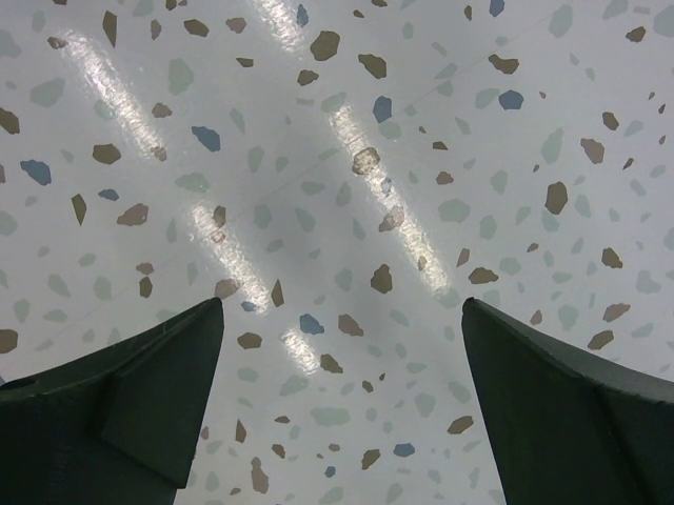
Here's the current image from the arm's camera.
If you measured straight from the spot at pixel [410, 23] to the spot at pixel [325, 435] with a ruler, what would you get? About 27.7 centimeters, straight-line.
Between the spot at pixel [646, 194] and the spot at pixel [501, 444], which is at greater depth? The spot at pixel [646, 194] is farther.
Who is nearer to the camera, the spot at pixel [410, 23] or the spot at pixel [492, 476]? Should be the spot at pixel [410, 23].
